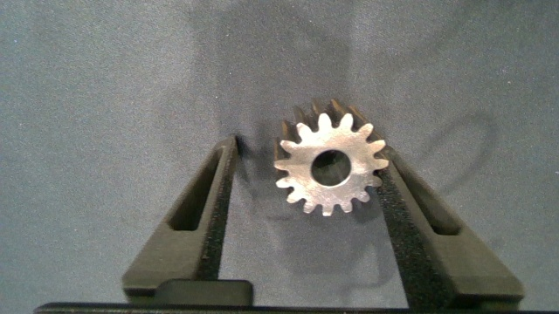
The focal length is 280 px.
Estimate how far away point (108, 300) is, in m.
0.166
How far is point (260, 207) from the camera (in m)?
0.142
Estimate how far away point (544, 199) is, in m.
0.144
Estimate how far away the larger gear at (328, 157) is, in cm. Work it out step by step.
True size ≈ 4.0 cm
Edges: (275, 167), (381, 149)
Size in the image = √((381 − 275)² + (167 − 149)²) = 108 px
Depth = focal length × true size ÷ size in the image = 280 × 4.0 ÷ 108 = 10.4 cm
